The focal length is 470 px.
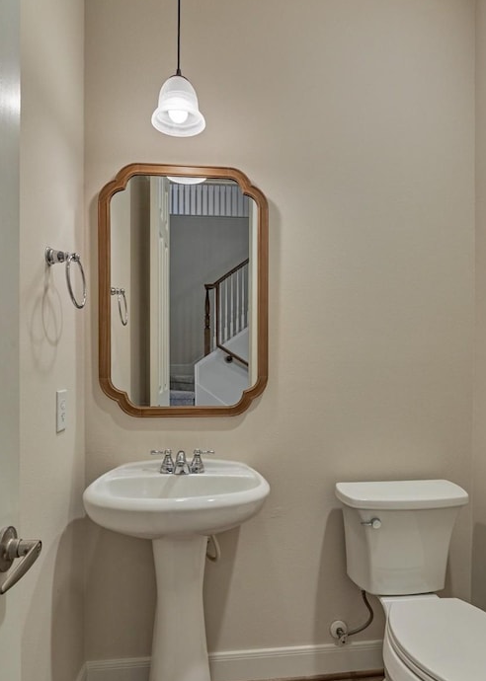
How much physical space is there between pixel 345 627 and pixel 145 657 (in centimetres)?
77

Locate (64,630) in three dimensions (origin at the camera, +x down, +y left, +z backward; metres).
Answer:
(0.92, 0.57, -1.47)

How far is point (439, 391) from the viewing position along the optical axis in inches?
73.1

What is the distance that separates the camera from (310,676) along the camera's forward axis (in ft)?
5.69

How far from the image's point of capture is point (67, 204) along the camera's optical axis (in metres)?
1.57

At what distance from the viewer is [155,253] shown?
1.79 meters

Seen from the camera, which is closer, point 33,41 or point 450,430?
point 33,41

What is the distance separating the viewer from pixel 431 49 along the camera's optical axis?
1.91m

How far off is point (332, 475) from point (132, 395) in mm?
824

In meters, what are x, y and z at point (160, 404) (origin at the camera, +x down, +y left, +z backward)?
(0.24, 0.31, -1.76)

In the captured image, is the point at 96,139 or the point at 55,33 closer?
the point at 55,33

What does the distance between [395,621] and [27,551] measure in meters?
1.12

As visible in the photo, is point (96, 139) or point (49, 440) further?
point (96, 139)

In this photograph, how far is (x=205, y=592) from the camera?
174 cm

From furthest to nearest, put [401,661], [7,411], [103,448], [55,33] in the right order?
[103,448] → [55,33] → [401,661] → [7,411]

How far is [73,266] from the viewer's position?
5.33ft

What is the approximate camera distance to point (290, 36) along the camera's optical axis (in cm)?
186

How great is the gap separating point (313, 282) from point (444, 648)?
4.10 ft

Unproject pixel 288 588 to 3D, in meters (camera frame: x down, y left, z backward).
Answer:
(0.97, -0.18, -1.76)

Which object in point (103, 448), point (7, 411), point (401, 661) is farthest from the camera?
point (103, 448)

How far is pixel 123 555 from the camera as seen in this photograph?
1.73m

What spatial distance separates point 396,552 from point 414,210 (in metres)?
1.30

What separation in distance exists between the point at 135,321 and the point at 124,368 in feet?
0.60
